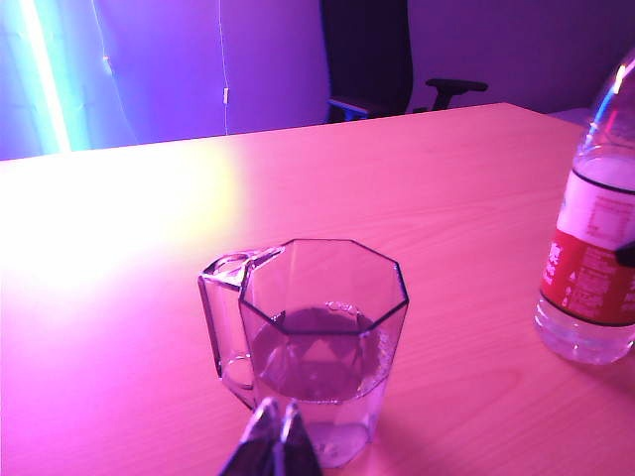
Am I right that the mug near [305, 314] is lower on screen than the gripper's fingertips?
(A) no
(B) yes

(A)

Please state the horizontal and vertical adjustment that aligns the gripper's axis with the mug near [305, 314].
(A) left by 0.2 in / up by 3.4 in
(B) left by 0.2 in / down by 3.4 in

(B)

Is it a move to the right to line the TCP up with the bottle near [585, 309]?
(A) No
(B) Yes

(B)

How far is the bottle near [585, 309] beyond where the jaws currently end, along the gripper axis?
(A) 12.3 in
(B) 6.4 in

(B)

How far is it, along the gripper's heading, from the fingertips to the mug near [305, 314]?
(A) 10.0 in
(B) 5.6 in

(B)

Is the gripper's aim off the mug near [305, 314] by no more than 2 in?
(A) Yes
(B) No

(B)

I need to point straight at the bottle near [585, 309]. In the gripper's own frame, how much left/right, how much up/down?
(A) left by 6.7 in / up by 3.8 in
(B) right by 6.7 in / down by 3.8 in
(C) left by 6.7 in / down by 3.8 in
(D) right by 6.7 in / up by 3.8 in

(B)

